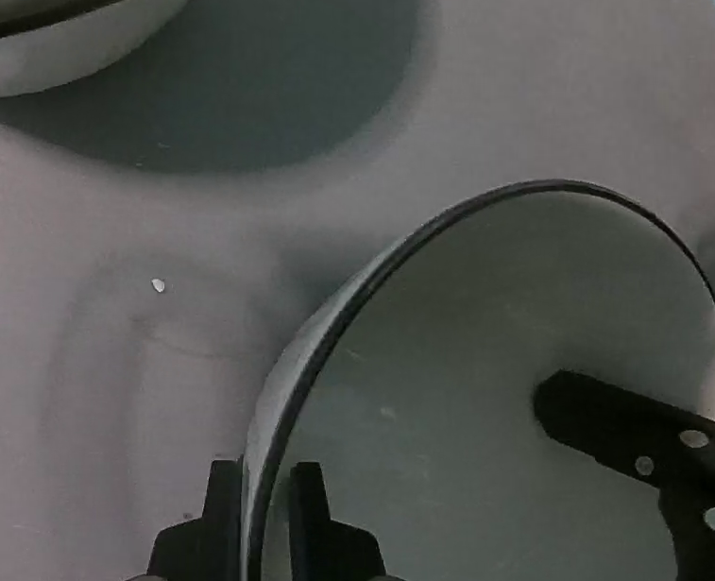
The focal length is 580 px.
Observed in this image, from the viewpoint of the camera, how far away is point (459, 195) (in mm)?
149

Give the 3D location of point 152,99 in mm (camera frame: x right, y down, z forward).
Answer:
(-44, -44, 119)

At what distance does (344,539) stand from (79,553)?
2.75 inches

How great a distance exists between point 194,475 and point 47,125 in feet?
0.282

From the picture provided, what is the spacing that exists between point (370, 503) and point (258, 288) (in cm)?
5.8

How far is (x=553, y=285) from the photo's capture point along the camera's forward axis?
0.393 feet

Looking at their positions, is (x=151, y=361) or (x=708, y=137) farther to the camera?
(x=708, y=137)

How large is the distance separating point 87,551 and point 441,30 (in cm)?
16.1

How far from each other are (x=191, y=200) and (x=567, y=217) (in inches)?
3.07

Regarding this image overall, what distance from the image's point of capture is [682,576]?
83 millimetres

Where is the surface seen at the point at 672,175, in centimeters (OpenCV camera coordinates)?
(11.5, -4.2, 18.5)

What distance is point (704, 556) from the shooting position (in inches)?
3.11

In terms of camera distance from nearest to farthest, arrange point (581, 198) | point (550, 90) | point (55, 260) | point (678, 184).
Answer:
point (581, 198)
point (55, 260)
point (550, 90)
point (678, 184)

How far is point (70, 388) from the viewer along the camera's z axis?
11.3 centimetres

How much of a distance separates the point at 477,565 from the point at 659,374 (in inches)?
2.68

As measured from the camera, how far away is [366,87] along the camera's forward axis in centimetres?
13.9

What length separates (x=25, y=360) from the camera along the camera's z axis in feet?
0.357

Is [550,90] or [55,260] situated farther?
[550,90]

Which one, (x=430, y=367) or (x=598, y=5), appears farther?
(x=598, y=5)

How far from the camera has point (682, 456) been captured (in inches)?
4.04

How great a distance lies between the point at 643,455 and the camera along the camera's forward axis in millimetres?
112

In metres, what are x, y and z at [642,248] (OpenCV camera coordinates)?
(0.055, -0.008, 0.101)

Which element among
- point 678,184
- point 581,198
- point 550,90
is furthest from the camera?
point 678,184
